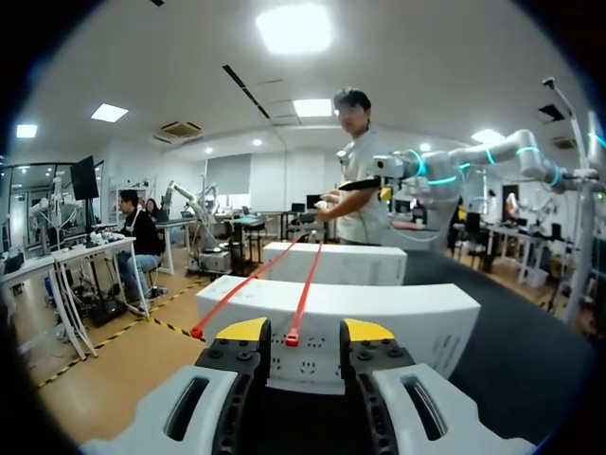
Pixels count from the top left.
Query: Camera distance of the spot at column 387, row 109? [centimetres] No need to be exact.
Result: Approx. 270 cm.
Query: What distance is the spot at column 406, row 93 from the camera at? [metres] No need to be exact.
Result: Approx. 2.07 m.
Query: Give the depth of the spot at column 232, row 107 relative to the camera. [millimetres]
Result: Approx. 2612 mm.
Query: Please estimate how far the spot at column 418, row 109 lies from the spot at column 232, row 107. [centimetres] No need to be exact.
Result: Approx. 307 cm.
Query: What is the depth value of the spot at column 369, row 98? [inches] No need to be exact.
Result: Approx. 95 in.
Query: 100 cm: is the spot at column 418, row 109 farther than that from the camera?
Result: Yes.
